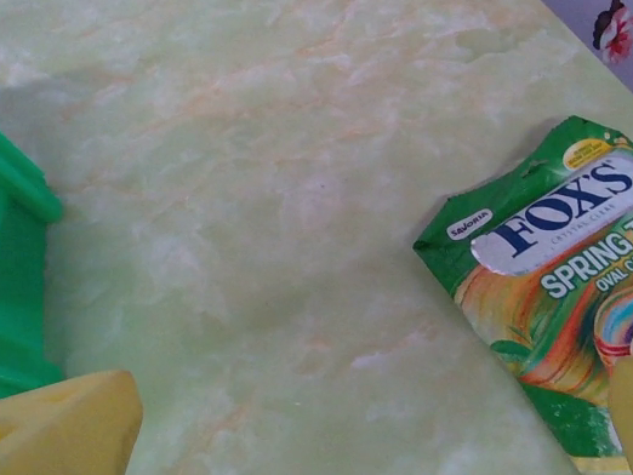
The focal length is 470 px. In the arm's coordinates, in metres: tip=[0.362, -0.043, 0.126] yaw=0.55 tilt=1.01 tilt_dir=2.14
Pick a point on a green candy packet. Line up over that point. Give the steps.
Green candy packet: pixel (591, 274)
Where the gripper would land: (382, 447)
Error right in the picture ≈ 0.090 m
Error up in the picture ≈ 0.061 m
Picture right, in the arm's axes = (cos(yaw), sin(yaw)) = (cos(0.55), sin(0.55)) = (0.853, 0.523)
Picture up, in the arm's axes = (-sin(yaw), cos(yaw)) = (-0.523, 0.853)
Move = error right · picture right + error up · picture up = 0.090 · (0.853, 0.523) + 0.061 · (-0.523, 0.853) = (0.045, 0.099) m
Target = tip + move = (0.362, -0.043) + (0.045, 0.099) = (0.407, 0.056) m
Distance to move = √(0.045² + 0.099²) = 0.109 m
Lined up before moving (within 0.02 m)? 0.109 ≥ 0.02, so no
